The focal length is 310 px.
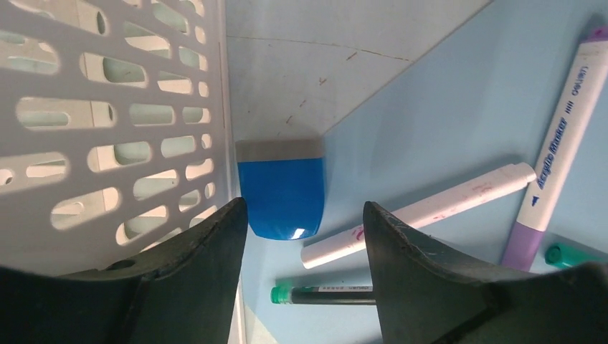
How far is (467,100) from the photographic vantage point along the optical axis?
0.494ft

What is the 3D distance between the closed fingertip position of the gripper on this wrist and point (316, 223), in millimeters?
17

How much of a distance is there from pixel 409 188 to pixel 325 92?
0.219 feet

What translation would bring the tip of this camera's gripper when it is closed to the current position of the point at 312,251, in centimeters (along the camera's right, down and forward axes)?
(0.5, 2.6, 2.1)

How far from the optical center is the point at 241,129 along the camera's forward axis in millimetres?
170

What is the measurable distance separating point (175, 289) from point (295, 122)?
0.111 m

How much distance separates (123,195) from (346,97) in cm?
11.2

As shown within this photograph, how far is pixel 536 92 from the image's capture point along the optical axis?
0.145 meters

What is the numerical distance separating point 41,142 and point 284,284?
14.3cm

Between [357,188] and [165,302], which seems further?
[357,188]

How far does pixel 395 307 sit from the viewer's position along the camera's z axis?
9.6cm

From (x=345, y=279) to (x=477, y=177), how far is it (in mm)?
89

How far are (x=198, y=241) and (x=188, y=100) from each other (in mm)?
67

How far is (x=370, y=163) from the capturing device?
6.42 inches

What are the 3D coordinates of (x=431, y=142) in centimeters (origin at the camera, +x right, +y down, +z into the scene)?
(6.4, -1.6, 15.6)

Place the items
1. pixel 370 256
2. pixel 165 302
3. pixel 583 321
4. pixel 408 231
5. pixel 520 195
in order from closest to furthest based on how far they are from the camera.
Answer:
pixel 583 321, pixel 165 302, pixel 408 231, pixel 370 256, pixel 520 195

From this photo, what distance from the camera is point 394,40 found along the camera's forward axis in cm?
15.2

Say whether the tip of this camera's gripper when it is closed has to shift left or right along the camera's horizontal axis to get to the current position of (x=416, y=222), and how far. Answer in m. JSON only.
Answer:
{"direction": "right", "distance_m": 0.058}

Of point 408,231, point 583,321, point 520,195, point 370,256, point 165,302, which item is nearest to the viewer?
point 583,321

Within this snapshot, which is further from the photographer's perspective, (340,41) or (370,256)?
(340,41)

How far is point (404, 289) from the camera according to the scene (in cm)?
8.7

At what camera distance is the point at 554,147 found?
0.460ft

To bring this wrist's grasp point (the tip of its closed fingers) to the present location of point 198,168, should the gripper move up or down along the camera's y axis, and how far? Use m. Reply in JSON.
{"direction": "up", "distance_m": 0.020}

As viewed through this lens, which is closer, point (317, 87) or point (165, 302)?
point (165, 302)

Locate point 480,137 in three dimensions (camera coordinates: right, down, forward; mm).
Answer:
(87, -18, 152)

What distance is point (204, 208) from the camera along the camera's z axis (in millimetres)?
148

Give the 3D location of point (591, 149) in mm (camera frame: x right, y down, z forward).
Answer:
(135, -11, 144)
